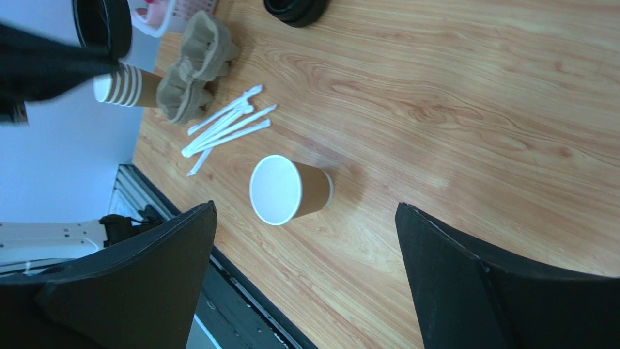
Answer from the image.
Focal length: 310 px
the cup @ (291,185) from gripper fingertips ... 22.9 cm
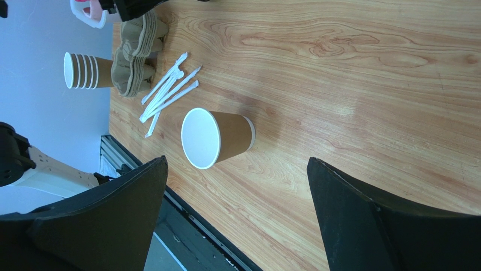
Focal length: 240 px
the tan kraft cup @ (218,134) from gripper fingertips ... 17.3 cm
